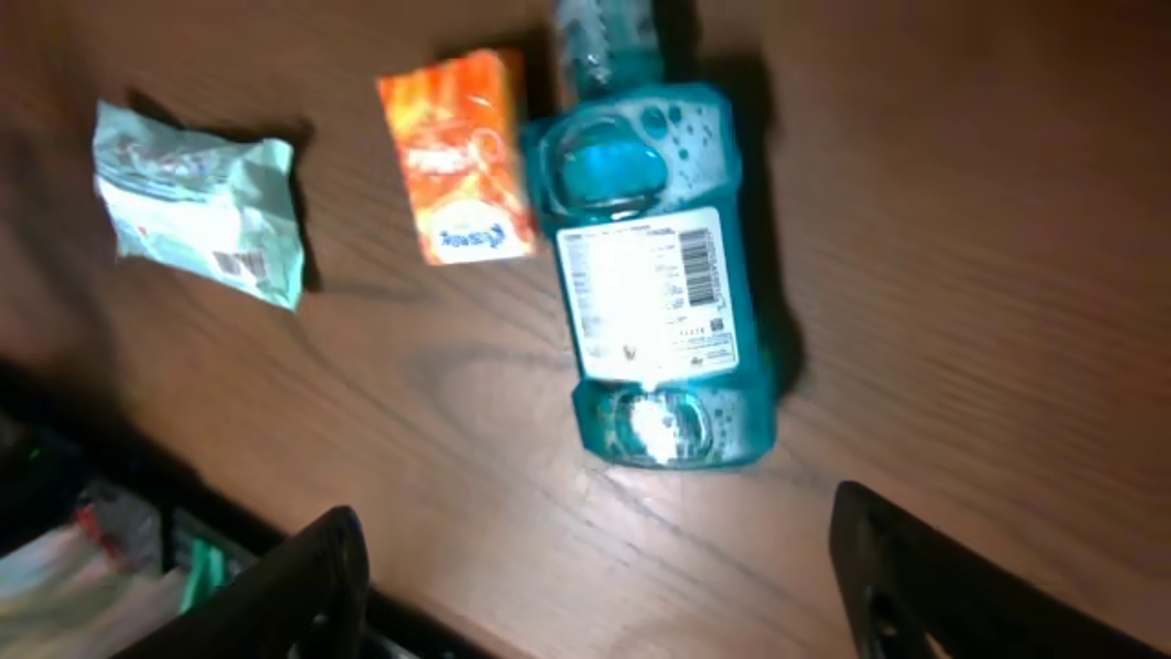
Give the 3D coordinates of the blue mouthwash bottle relative to the camera origin, in centimetres, with the axis convention x right, y down, z forward.

(2.3, -1.0, 19.5)

